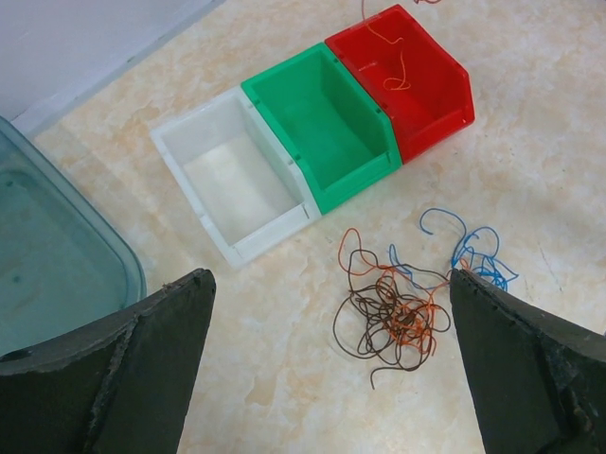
Operator: Is the surface at column 17, row 115 or the surface at column 109, row 406 the nearer one? Tell me briefly.
Robot: That would be the surface at column 109, row 406.
Operator: Guess how far the surface at column 221, row 426 is from the lens. Use cm. Tell me briefly.
Robot: Around 44.2cm.
Operator: Camera-wise, the translucent teal plastic tub at column 8, row 256 or the surface at column 474, row 327, which is closer? Tell me briefly.
Robot: The surface at column 474, row 327 is closer to the camera.
Operator: What's the z-distance of the surface at column 276, row 248 from the camera, in cm? Tell me briefly.
Robot: About 50.6cm.
Operator: The surface at column 109, row 406 is how far from the translucent teal plastic tub at column 8, row 256, in cm? Tell me briefly.
Robot: Around 54.0cm.
Operator: Distance of the surface at column 309, row 429 from the lens, in cm? Tell me briefly.
Robot: Estimated at 43.6cm.
